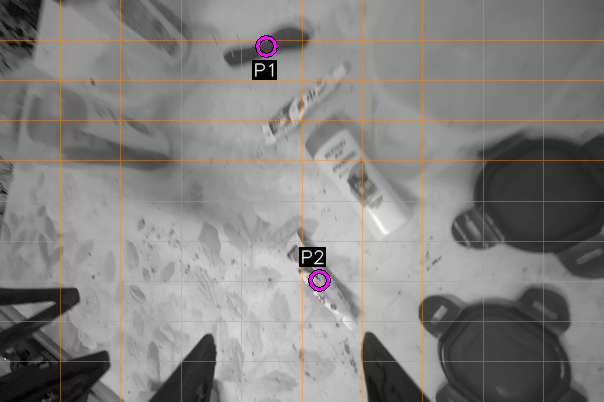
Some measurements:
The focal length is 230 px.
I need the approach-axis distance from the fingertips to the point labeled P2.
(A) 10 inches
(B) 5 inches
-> B
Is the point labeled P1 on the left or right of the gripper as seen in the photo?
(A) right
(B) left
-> B
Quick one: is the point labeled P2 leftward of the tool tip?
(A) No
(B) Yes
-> A
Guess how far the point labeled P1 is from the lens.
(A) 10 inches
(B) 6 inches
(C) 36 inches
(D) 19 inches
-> A
